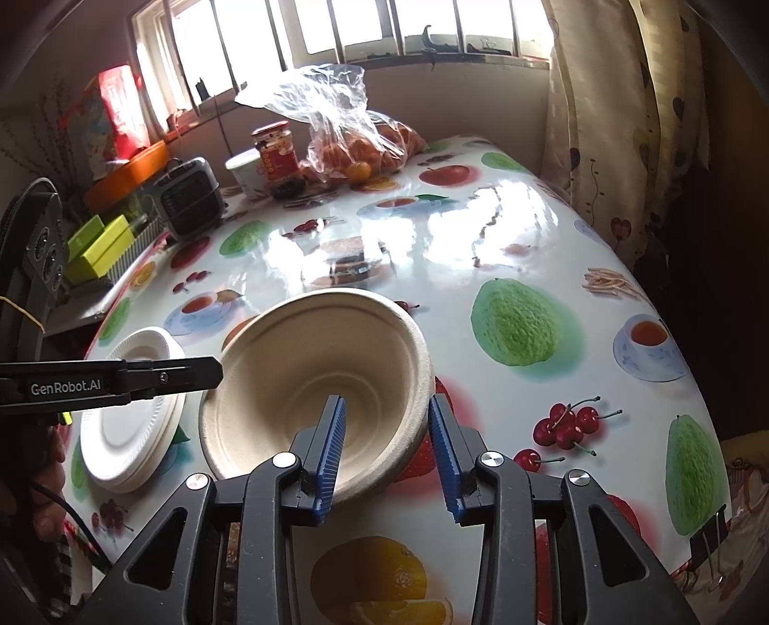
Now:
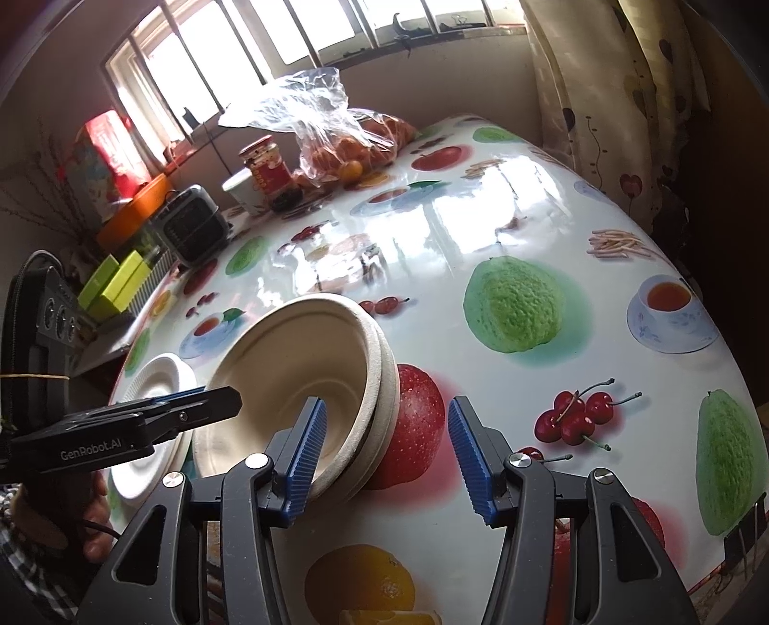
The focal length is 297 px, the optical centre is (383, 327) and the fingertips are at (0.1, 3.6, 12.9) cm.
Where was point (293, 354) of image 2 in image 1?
[308, 346]
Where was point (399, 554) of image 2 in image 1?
[412, 544]
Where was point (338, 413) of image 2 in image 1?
[358, 407]
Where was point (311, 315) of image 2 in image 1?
[339, 307]
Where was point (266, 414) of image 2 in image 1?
[275, 402]
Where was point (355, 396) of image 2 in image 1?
[374, 392]
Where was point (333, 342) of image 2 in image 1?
[358, 337]
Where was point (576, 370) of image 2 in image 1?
[569, 386]
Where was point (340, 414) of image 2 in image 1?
[360, 408]
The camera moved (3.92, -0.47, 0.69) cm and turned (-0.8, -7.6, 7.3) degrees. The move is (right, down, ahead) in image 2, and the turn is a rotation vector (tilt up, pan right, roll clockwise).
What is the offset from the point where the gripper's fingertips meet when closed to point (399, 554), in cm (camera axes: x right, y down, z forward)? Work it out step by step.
Same point in image 1: (412, 544)
Lens distortion: too large to triangulate
Estimated depth: about 12.0 cm
Right of the camera: about 0.8 cm
Down from the camera: about 11.7 cm
From the fingertips = (right, down, depth) - fingertips = (0.8, 11.7, 12.0) - (0.1, 3.6, 12.9) = (0.7, 8.1, -0.9) cm
Between the fingers? no
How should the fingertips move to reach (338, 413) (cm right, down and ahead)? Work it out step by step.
Same point in image 1: (358, 407)
Lens distortion: small
Without the rotation = (358, 407) rotated by (0.8, 7.6, -7.3) degrees = (407, 403)
Disparity in x = 407 - 338 = 69 px
Pixels from centre = 407 - 383 = 24 px
Depth = (focal length * move right - pixels from centre * move ahead) / disparity = (297 * 3.92 - 24 * 0.69) / 69 = (1164.24 - 16.56) / 69 = 1147.68 / 69 = 16.6 cm
Right of the camera: about -2.6 cm
Down from the camera: about 5.0 cm
From the fingertips = (right, down, depth) - fingertips = (-2.6, 5.0, 16.6) - (0.1, 3.6, 12.9) = (-2.7, 1.4, 3.7) cm
Between the fingers? no
